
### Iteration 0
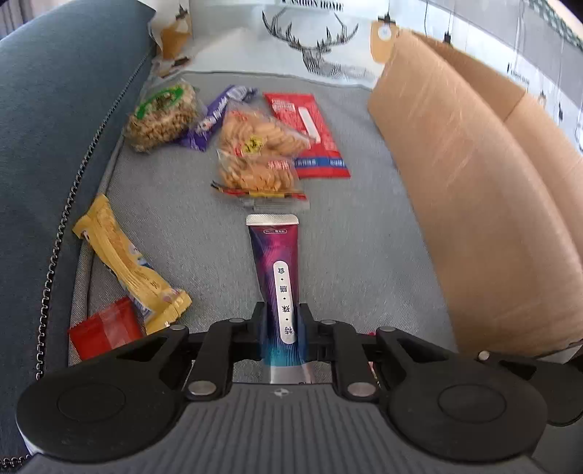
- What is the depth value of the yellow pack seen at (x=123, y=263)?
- About 0.150 meters
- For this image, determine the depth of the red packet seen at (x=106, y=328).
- About 0.142 meters
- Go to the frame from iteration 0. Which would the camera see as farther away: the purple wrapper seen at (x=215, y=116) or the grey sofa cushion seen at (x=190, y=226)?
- The purple wrapper

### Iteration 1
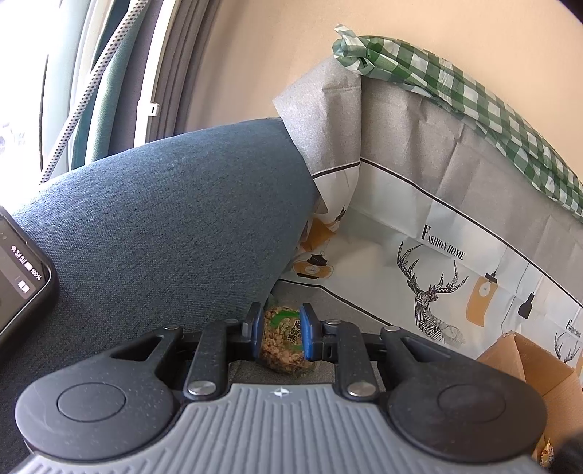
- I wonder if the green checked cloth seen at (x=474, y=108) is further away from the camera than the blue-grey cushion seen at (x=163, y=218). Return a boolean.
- True
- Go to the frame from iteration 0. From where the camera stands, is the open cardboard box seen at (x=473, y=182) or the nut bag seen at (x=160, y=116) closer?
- The open cardboard box

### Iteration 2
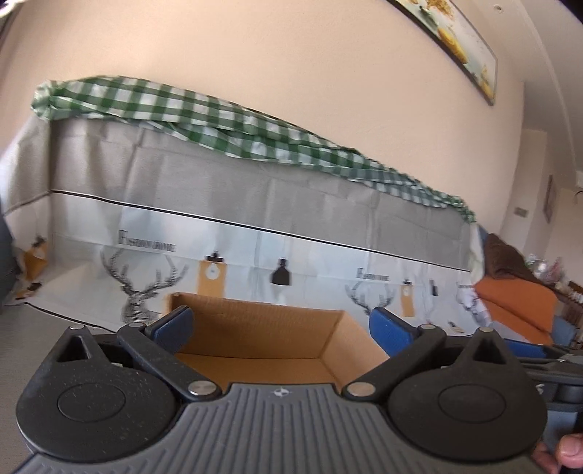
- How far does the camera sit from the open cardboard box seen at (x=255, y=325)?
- About 0.378 meters
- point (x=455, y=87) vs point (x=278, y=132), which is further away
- Point (x=455, y=87)
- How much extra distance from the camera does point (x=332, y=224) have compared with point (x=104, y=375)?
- About 0.656 meters
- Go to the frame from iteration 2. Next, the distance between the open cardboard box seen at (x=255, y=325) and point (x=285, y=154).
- About 0.415 meters
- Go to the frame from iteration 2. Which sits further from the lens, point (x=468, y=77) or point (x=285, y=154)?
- Point (x=468, y=77)
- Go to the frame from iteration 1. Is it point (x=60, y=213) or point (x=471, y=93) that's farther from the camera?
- Point (x=471, y=93)
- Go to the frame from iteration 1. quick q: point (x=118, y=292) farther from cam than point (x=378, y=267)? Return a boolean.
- False
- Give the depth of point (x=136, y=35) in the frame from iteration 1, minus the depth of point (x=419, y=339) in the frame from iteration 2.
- 0.273 meters
